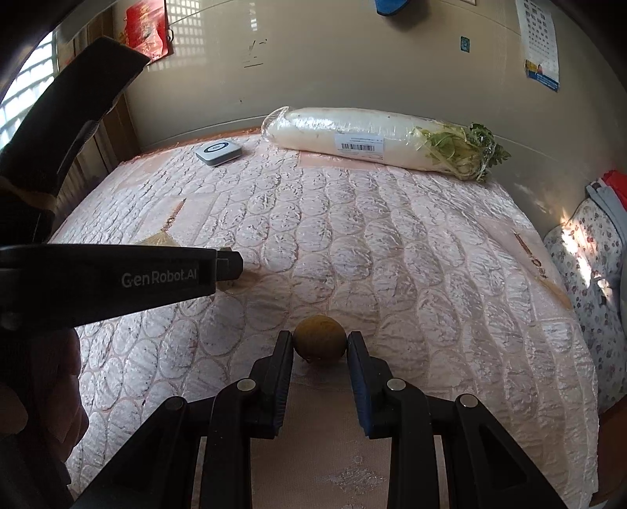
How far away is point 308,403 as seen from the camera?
0.376 ft

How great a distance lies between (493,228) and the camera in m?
0.191

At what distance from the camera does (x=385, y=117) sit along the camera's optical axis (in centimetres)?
23.1

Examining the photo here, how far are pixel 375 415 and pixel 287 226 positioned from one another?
0.173m

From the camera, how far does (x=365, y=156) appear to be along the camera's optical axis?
0.267 m

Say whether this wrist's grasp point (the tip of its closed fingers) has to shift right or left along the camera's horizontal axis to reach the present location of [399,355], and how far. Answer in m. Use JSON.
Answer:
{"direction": "right", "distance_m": 0.047}

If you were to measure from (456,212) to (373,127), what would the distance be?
0.135 meters

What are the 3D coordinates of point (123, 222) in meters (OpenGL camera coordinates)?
(-0.261, 0.077, -0.247)

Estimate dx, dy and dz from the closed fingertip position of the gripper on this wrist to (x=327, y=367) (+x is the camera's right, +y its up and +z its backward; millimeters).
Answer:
(6, -13, 2)

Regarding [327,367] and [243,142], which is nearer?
[327,367]

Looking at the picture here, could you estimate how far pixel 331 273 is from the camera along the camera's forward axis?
0.170 metres

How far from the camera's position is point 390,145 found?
0.785ft

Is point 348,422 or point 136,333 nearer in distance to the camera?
point 348,422

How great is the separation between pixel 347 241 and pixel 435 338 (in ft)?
0.327

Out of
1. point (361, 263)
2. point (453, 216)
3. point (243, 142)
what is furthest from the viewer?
point (243, 142)

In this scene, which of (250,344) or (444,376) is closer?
(444,376)

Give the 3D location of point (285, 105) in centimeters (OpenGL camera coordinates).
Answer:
(-8.1, 46.5, -52.7)

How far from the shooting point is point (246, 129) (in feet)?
1.445

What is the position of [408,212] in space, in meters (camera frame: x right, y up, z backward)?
(0.087, 0.061, -0.209)

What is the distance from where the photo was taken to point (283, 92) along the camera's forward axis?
0.495 metres

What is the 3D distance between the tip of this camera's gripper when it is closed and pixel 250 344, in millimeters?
41

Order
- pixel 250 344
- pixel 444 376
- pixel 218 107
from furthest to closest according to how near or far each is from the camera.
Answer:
1. pixel 218 107
2. pixel 250 344
3. pixel 444 376

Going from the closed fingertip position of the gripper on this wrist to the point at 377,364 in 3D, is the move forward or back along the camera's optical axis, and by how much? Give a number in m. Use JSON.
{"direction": "back", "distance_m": 0.038}

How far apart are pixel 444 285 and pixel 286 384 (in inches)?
5.05

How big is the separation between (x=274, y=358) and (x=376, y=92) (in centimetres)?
66.8

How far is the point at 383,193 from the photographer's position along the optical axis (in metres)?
0.231

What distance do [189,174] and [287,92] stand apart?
0.400 meters
